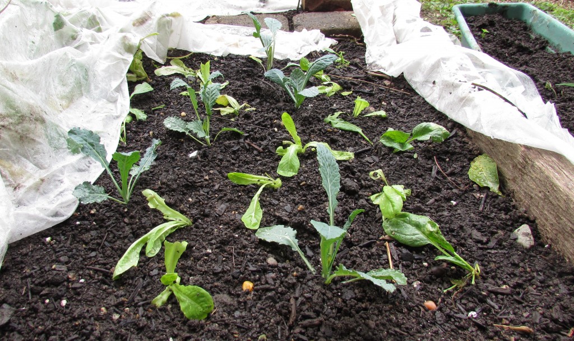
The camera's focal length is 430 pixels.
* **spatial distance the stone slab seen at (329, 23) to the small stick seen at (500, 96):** 24.0 in.
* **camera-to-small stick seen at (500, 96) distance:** 33.5 in.
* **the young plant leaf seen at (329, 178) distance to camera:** 26.0 in.
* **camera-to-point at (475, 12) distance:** 52.2 in.
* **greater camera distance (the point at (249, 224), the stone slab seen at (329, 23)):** The stone slab seen at (329, 23).
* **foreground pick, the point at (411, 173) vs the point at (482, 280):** The point at (482, 280).
